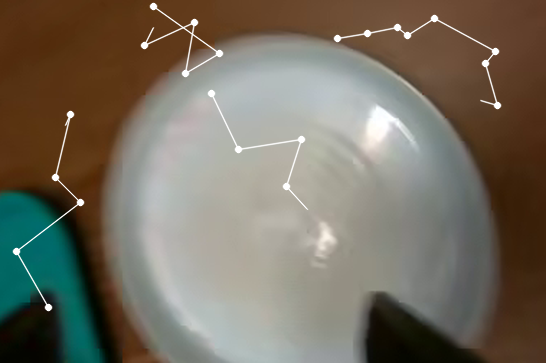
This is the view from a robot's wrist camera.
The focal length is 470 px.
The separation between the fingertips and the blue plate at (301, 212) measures 15.4 centimeters.
